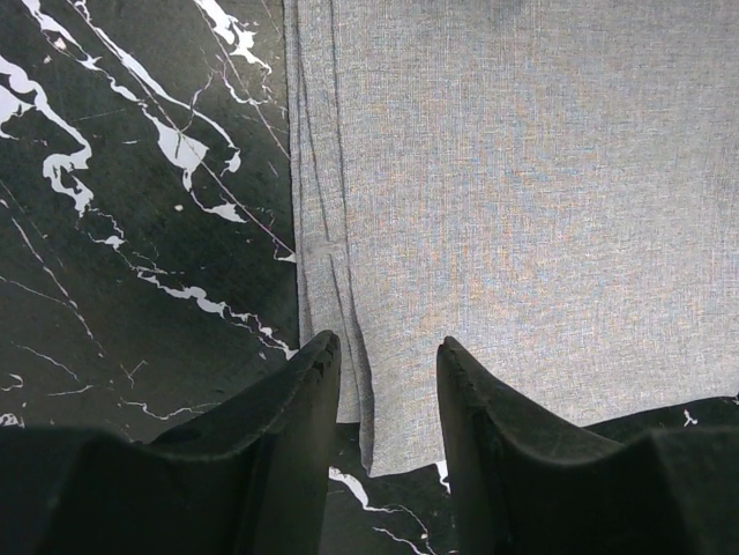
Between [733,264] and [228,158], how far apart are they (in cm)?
26.4

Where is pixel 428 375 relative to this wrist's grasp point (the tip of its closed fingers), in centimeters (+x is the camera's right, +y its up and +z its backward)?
(2.4, -2.9, -9.6)

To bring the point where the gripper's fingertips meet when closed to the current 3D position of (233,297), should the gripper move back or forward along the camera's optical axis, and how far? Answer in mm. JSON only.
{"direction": "forward", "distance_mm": 70}

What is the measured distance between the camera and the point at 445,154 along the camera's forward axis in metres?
0.219

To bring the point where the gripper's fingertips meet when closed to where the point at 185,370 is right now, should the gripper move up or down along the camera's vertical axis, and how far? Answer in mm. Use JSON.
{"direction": "down", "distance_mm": 22}

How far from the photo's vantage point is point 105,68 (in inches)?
7.33

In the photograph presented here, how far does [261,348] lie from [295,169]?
0.266ft

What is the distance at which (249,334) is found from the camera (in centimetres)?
22.6

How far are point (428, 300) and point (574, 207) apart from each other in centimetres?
8.5

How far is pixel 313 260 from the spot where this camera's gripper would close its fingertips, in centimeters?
7.9

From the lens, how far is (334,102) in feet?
0.669

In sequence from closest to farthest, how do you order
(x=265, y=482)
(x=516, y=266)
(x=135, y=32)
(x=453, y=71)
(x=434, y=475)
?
(x=265, y=482)
(x=135, y=32)
(x=453, y=71)
(x=516, y=266)
(x=434, y=475)

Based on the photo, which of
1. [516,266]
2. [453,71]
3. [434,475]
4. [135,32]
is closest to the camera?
[135,32]

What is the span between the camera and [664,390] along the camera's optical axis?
0.846 ft

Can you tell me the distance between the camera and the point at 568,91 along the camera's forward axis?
224 mm

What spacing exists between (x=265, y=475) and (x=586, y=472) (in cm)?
4.2

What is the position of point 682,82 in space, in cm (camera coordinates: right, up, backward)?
(15.3, 9.5, -23.4)

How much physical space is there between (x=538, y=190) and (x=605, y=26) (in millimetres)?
78

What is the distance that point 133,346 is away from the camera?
0.707 ft

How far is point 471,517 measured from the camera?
0.274 feet

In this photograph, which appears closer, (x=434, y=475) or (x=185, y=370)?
(x=185, y=370)

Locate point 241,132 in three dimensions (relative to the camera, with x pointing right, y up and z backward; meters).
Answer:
(-0.051, 0.058, -0.202)

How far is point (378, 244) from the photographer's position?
22.3 cm

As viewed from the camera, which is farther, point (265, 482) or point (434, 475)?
point (434, 475)

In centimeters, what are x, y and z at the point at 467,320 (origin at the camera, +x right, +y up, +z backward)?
(4.8, -2.1, -24.3)

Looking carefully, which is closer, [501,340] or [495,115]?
[495,115]

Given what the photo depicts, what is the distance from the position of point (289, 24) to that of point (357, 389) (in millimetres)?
159
